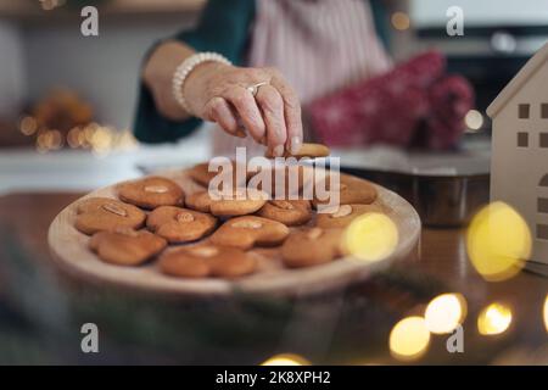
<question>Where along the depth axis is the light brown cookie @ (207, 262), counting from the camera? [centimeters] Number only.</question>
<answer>60.2</answer>
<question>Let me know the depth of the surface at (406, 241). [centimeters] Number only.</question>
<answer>65.7</answer>
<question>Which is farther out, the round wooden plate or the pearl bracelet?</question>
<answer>pearl bracelet</answer>
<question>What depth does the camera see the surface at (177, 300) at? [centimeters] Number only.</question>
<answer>58.7</answer>
